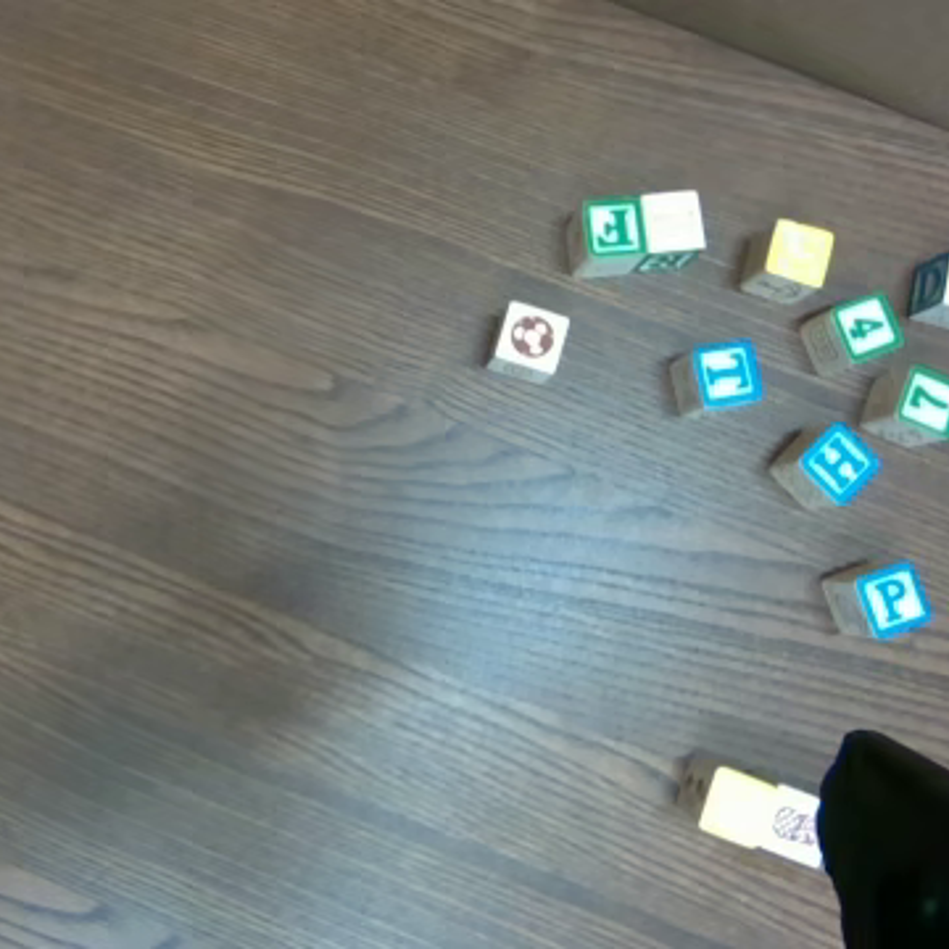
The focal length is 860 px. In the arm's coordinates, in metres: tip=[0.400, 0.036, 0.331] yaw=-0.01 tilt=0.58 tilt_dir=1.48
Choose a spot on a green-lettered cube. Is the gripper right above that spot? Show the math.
Green-lettered cube: at (916, 407)
Where the gripper would land: (325, 630)
Error right in the image ≈ 0.292 m
Error up in the image ≈ 0.112 m
Image right, in the arm's axes = (cos(yaw), sin(yaw)) = (cos(-0.01), sin(-0.01)) = (1.000, -0.010)
Image up, in the arm's axes = (-sin(yaw), cos(yaw)) = (0.010, 1.000)
Move = error right × image right + error up × image up = 0.292 × (1.000, -0.010) + 0.112 × (0.010, 1.000) = (0.293, 0.109) m
New position = tip + move = (0.400, 0.036) + (0.293, 0.109) = (0.693, 0.145) m
Distance to move = √(0.293² + 0.109²) = 0.313 m
Lined up (within 0.02 m)? 0.313 ≥ 0.02, so no
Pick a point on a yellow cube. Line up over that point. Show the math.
Yellow cube: at (786, 272)
Where the gripper would land: (325, 630)
Error right in the image ≈ 0.229 m
Error up in the image ≈ 0.179 m
Image right, in the arm's axes = (cos(yaw), sin(yaw)) = (cos(-0.01), sin(-0.01)) = (1.000, -0.010)
Image up, in the arm's axes = (-sin(yaw), cos(yaw)) = (0.010, 1.000)
Move = error right × image right + error up × image up = 0.229 × (1.000, -0.010) + 0.179 × (0.010, 1.000) = (0.231, 0.177) m
New position = tip + move = (0.400, 0.036) + (0.231, 0.177) = (0.631, 0.213) m
Distance to move = √(0.231² + 0.177²) = 0.291 m
Lined up to begin with (within 0.02 m)? 0.291 ≥ 0.02, so no
